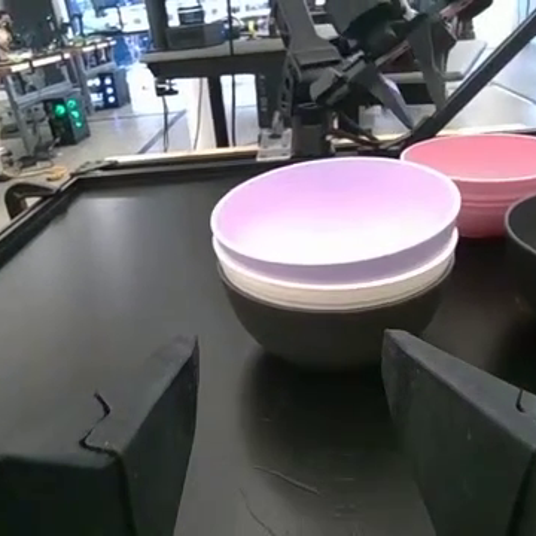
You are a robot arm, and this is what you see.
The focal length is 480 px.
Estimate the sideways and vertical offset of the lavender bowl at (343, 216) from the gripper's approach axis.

right: 5.9 centimetres and down: 2.9 centimetres

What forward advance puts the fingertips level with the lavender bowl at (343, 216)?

approx. 25.9 centimetres

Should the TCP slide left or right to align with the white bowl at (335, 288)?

right

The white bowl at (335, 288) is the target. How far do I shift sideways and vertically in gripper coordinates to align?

right: 3.3 centimetres and down: 3.5 centimetres

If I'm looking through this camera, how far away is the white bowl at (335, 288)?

approx. 24.3 centimetres

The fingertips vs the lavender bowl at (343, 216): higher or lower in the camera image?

lower

